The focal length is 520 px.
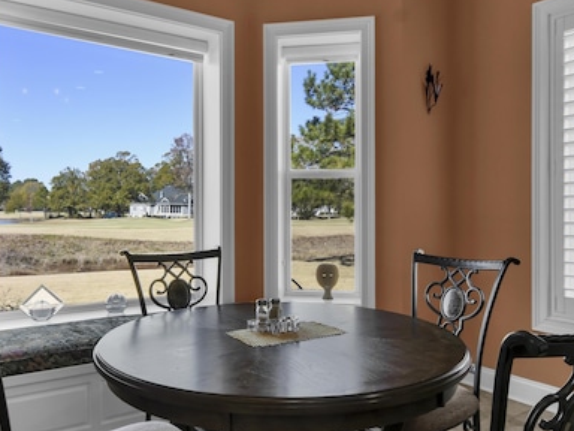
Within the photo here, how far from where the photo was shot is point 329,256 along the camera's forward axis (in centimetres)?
359

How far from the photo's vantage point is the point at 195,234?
350cm

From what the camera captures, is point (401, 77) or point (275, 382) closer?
point (275, 382)

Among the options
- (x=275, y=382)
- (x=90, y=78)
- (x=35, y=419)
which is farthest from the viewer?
(x=90, y=78)

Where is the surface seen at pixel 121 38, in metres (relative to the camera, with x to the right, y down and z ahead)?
(-1.02, -1.09, 3.15)

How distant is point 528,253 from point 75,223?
277cm

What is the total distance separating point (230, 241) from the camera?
3.34m

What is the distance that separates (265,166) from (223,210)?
40 centimetres

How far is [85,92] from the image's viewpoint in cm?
311

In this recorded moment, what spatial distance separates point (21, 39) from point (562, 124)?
315 cm

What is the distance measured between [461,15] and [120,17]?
2281 millimetres

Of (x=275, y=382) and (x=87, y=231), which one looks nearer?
(x=275, y=382)

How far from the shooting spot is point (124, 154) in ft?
10.7

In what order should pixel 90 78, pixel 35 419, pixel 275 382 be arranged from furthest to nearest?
pixel 90 78
pixel 35 419
pixel 275 382

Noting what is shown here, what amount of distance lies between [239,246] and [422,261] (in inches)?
49.6

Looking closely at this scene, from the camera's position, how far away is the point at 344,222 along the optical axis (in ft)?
11.7

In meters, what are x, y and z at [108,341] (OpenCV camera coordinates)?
(-0.62, 0.43, 1.79)

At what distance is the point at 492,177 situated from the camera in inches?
136

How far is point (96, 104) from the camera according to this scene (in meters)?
3.15

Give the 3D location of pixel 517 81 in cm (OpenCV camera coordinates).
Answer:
(146, -85, 331)

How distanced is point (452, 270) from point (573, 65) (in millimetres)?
1471

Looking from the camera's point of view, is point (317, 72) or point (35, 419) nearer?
point (35, 419)

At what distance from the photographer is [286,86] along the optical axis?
3570 millimetres
